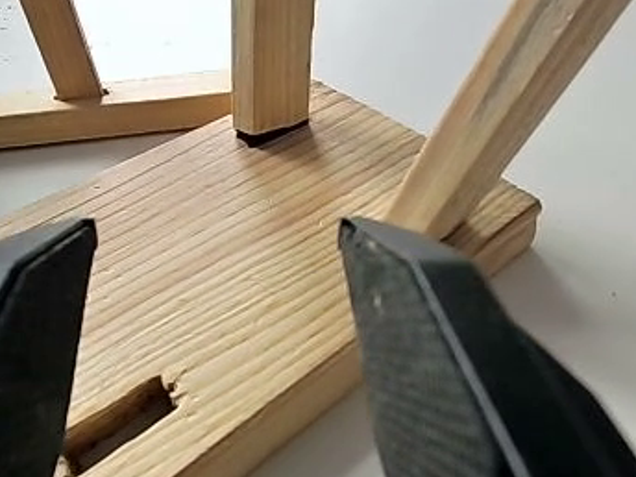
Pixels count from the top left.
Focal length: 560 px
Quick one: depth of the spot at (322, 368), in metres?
0.176 metres
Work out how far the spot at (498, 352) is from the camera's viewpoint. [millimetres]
66 millimetres
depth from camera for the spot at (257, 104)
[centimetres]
24.5 centimetres
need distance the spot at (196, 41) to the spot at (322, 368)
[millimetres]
275 millimetres
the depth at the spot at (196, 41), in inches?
14.6 inches
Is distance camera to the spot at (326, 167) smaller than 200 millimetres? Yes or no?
no
